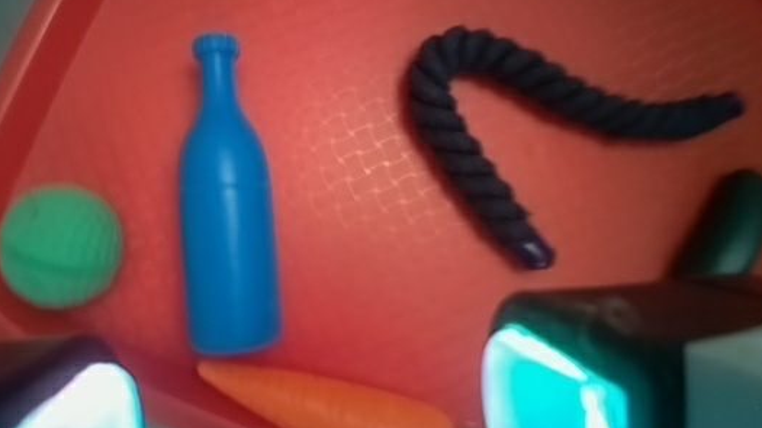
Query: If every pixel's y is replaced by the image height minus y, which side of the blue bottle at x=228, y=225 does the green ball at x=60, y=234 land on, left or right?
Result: left
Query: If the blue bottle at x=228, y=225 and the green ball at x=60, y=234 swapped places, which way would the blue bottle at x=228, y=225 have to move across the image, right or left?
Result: left
